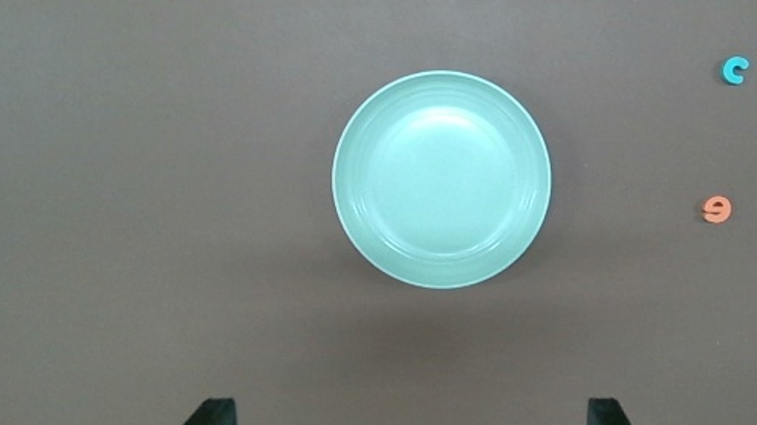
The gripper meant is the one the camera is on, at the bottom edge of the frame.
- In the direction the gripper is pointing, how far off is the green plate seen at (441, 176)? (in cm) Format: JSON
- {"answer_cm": 39}
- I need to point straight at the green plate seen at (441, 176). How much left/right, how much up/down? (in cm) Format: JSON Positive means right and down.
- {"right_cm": 0, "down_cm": -4}
